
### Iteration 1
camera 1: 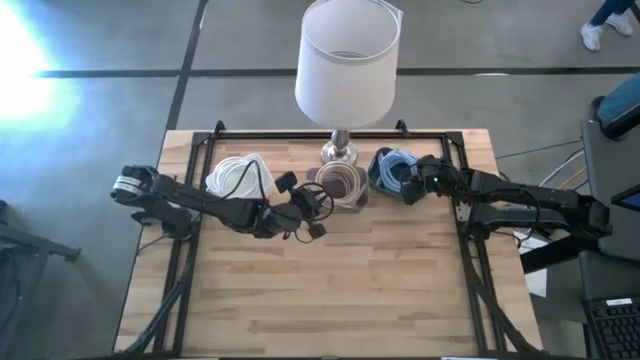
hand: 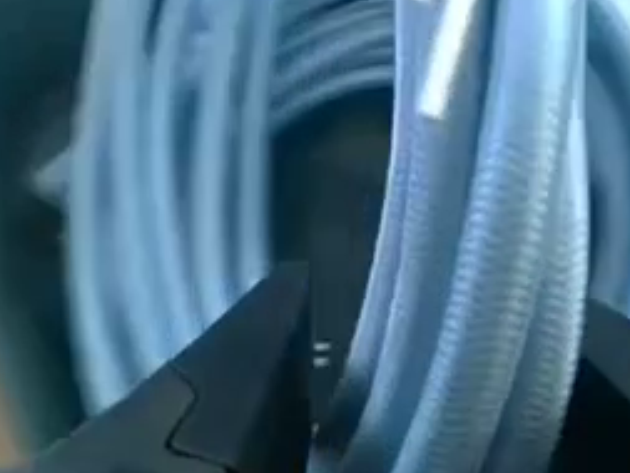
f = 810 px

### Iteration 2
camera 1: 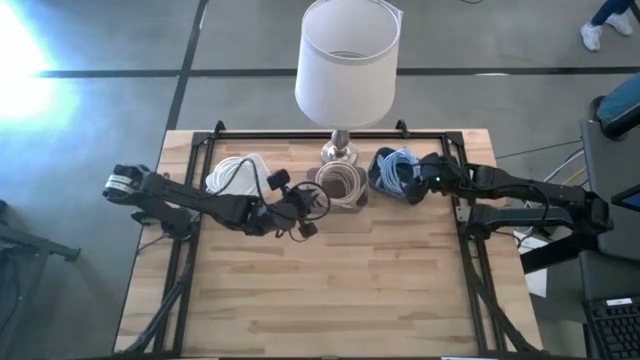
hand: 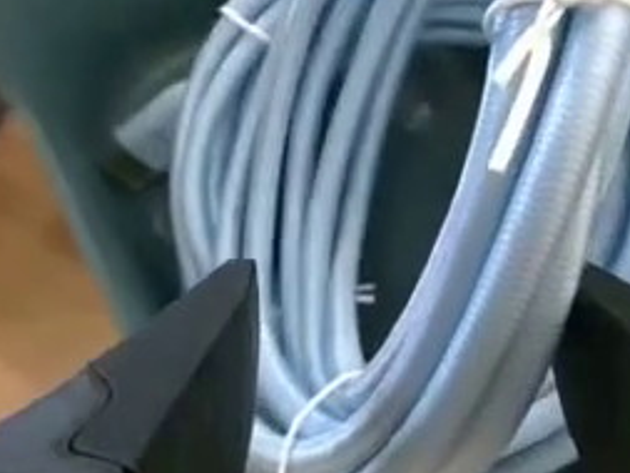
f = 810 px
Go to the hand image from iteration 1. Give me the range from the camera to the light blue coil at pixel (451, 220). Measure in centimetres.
Approximately 7.4cm.
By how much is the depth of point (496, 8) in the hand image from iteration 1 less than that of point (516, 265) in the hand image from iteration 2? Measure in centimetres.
2.4cm.
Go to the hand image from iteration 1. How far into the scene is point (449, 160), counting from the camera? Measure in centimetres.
Approximately 7.3cm.
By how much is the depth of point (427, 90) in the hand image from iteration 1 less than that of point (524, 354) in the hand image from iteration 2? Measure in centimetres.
2.7cm.
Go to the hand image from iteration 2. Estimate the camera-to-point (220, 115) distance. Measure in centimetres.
Approximately 19.3cm.
